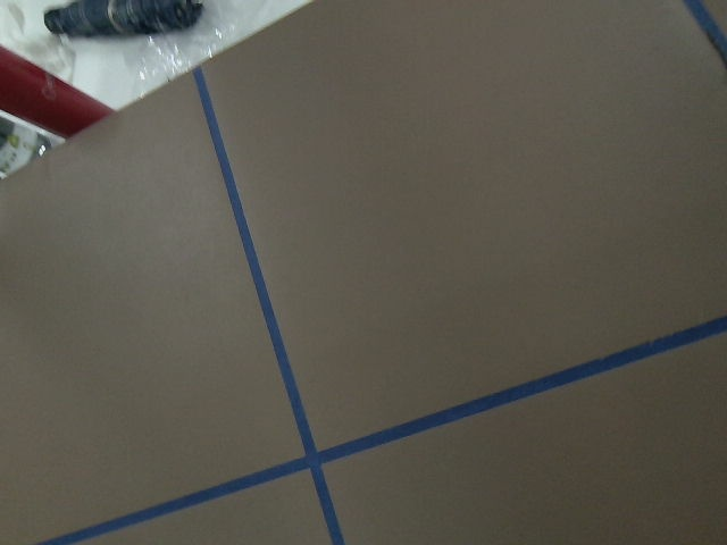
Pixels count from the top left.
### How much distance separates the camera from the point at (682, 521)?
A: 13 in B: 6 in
A

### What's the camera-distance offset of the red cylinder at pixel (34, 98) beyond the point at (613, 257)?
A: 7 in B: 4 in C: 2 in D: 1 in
A

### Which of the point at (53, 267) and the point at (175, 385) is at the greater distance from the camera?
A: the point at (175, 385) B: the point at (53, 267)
B

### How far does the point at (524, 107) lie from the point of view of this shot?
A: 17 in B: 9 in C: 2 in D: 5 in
A

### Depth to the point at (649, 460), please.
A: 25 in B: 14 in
B

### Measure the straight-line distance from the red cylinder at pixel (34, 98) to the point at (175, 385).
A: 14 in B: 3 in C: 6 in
A

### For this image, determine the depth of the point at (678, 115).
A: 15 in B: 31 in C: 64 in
A

